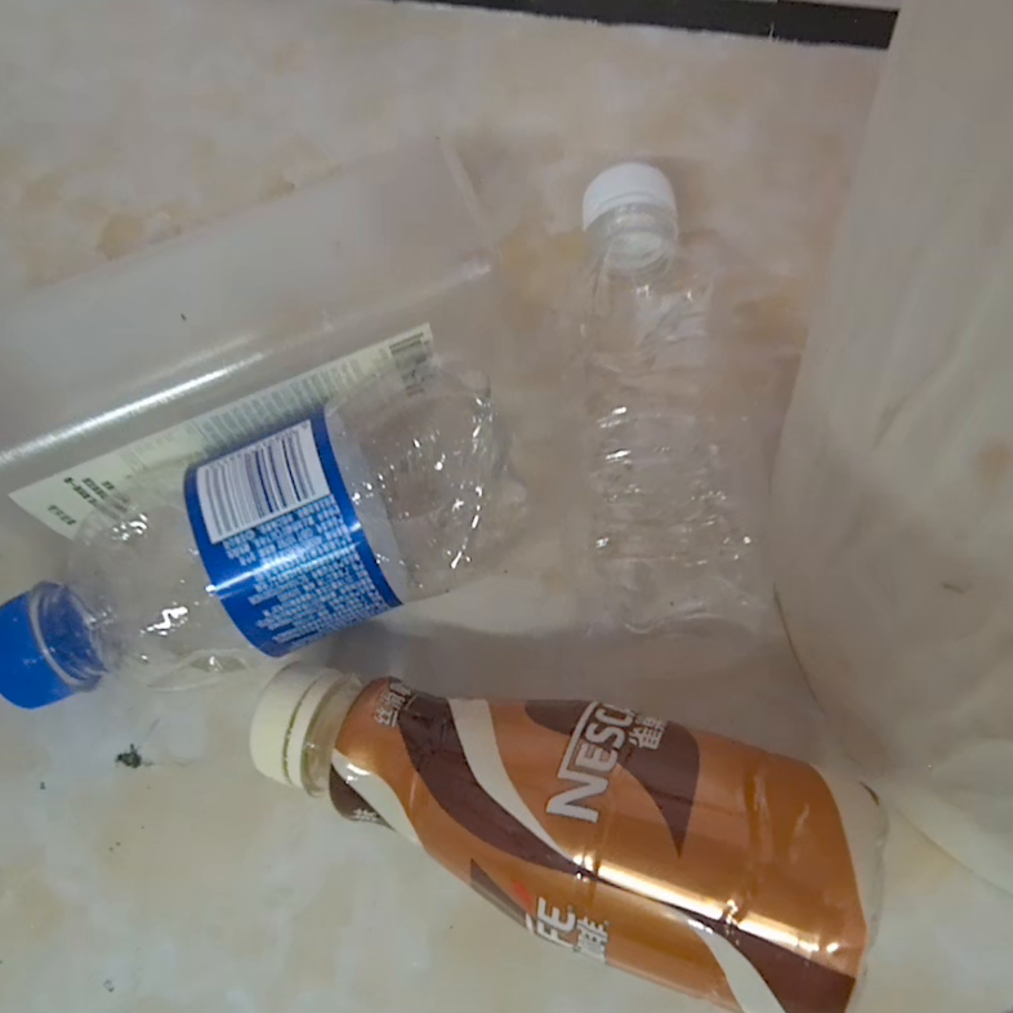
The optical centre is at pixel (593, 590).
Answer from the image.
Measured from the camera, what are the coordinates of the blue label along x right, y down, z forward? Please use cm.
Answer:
(-7.1, 0.4, 23.0)
